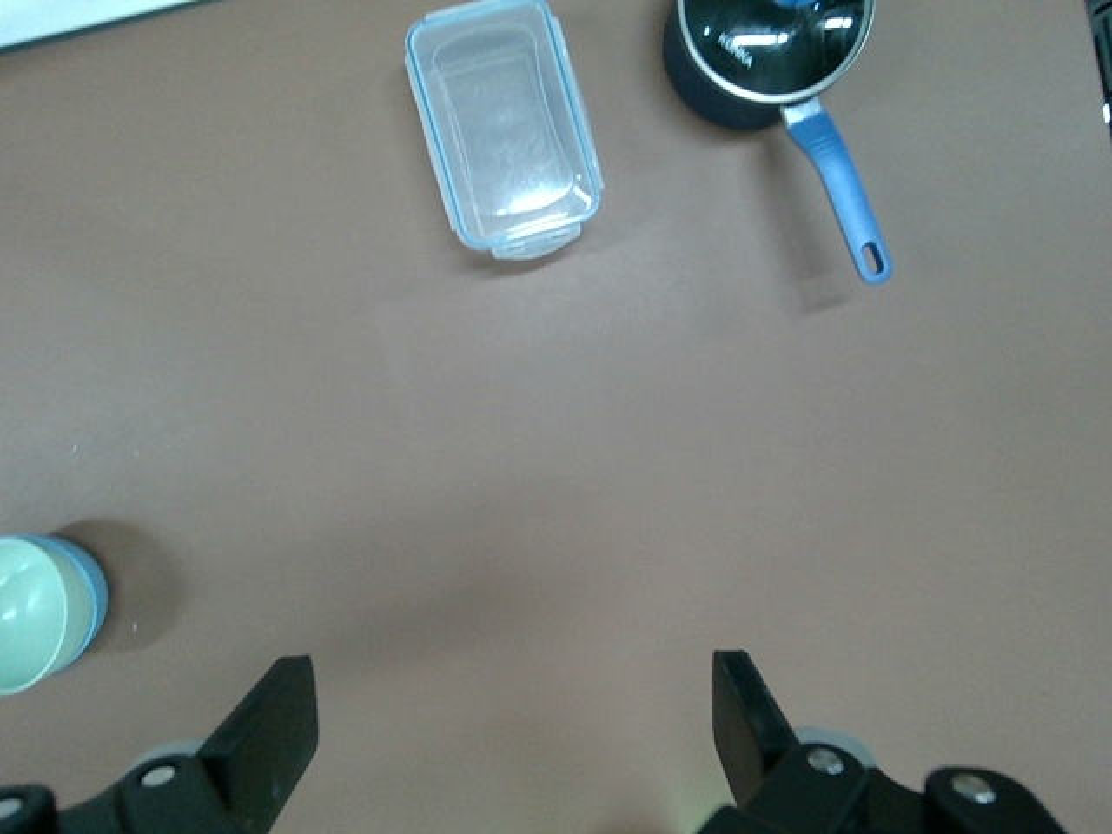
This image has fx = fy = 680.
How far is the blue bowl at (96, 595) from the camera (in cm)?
60.0
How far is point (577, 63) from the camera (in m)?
0.641
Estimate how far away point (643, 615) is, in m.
0.678
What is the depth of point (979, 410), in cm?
67.6
